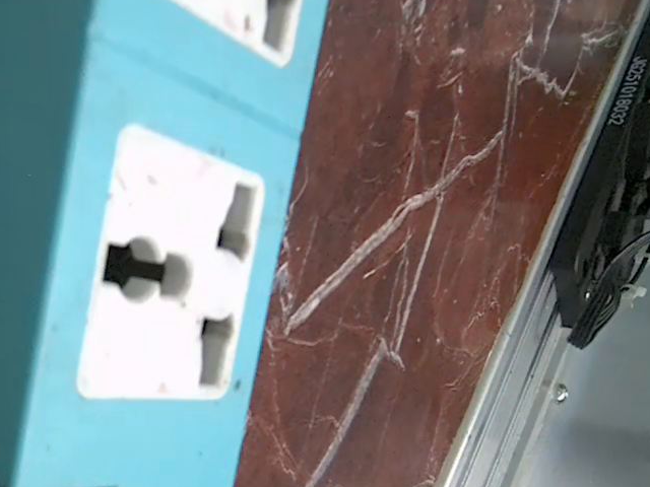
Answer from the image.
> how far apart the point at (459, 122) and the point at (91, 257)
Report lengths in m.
0.20 metres
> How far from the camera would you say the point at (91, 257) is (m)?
0.08 metres
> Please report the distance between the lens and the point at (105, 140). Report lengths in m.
0.08 metres
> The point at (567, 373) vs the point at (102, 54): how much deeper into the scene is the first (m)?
0.34 metres
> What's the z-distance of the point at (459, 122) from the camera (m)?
0.26 metres
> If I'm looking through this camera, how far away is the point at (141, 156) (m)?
0.09 metres
